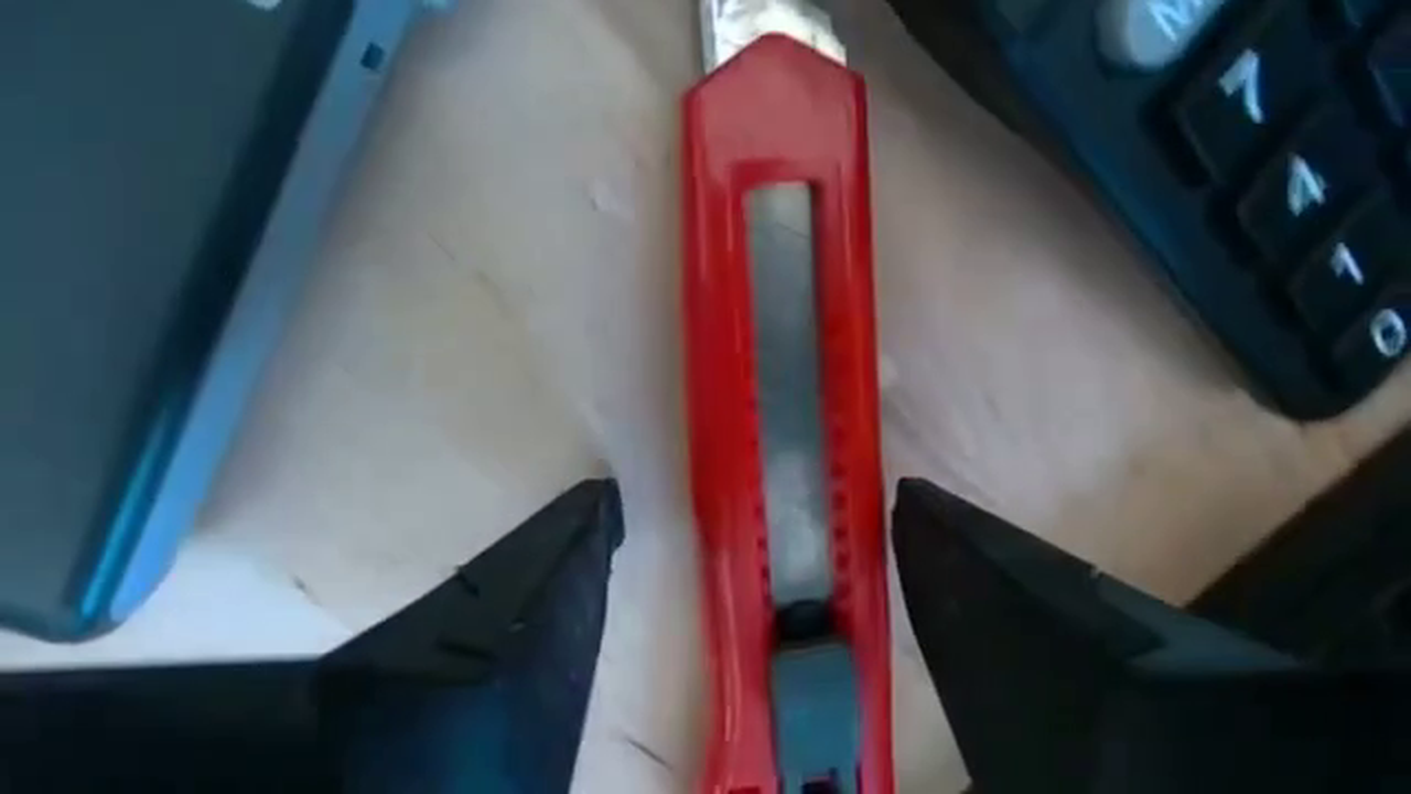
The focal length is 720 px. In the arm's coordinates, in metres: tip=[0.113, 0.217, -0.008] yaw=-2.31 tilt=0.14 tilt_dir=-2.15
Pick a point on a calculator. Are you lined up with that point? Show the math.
Calculator: pixel (1218, 109)
Where the gripper would land: (775, 519)
Offset right in the picture ≈ 0.052 m
Offset up in the picture ≈ 0.058 m
Picture right, in the arm's axes = (cos(yaw), sin(yaw)) = (cos(-2.31), sin(-2.31)) = (-0.674, -0.739)
Picture up, in the arm's axes = (-sin(yaw), cos(yaw)) = (0.739, -0.674)
Move = offset right × picture right + offset up × picture up = 0.052 × (-0.674, -0.739) + 0.058 × (0.739, -0.674) = (0.008, -0.078) m
New position = tip + move = (0.113, 0.217) + (0.008, -0.078) = (0.121, 0.139) m
Length of the move = √(0.008² + (-0.078)²) = 0.078 m
Lined up (within 0.02 m)? 0.078 ≥ 0.02, so no
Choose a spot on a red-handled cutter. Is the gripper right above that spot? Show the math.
Red-handled cutter: pixel (781, 327)
Where the gripper would land: (775, 519)
Offset right in the picture ≈ 0.000 m
Offset up in the picture ≈ 0.030 m
Picture right, in the arm's axes = (cos(yaw), sin(yaw)) = (cos(-2.31), sin(-2.31)) = (-0.674, -0.739)
Picture up, in the arm's axes = (-sin(yaw), cos(yaw)) = (0.739, -0.674)
Move = offset right × picture right + offset up × picture up = 0.000 × (-0.674, -0.739) + 0.030 × (0.739, -0.674) = (0.022, -0.020) m
New position = tip + move = (0.113, 0.217) + (0.022, -0.020) = (0.135, 0.197) m
Length of the move = √(0.022² + (-0.020)²) = 0.030 m
Lined up (within 0.02 m)? 0.030 ≥ 0.02, so no
